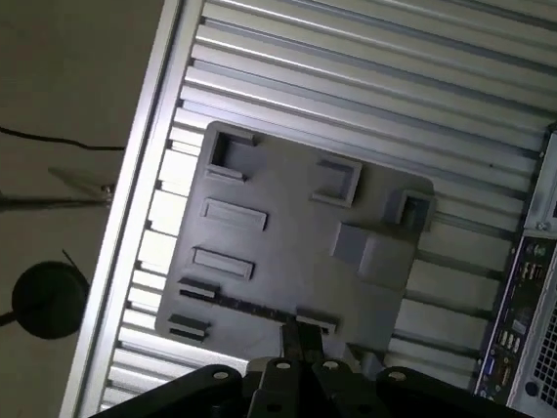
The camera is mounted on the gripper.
Find the distance between point (495, 211) and the camera. Answer in metres. Digits only.
0.367
Distance from point (335, 259) to point (412, 179) in metres? Digits only.
0.102
From point (119, 381), how far is point (268, 35) in metres? Digits only.
0.357
Taking depth into account, what's the distance between point (38, 186) and point (495, 211) in metres? Digits only.
1.213
How far from the camera would you say point (119, 381) is in metres? Digits only.
0.361
In this photo, does point (268, 35) lie less than 0.2 m from the point the shot was taken from?
No
Point (99, 401) is how far from the camera in metres? Digits only.
0.359
